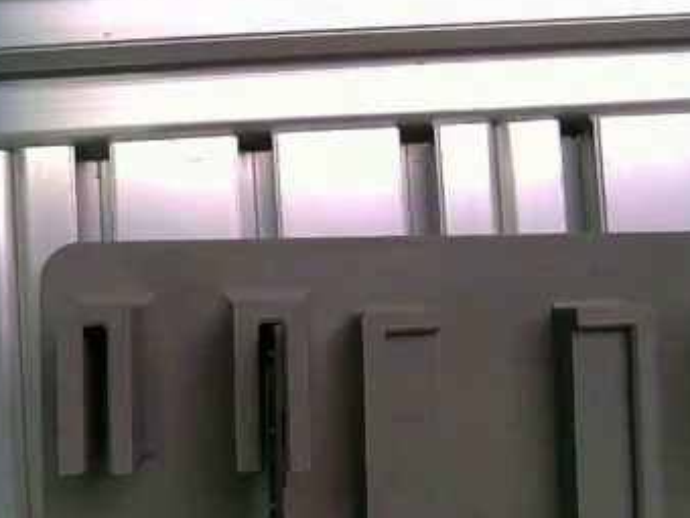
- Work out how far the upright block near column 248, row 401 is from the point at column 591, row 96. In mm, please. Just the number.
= 114
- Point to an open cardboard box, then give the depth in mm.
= No open cardboard box visible
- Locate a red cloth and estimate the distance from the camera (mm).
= Not in the image
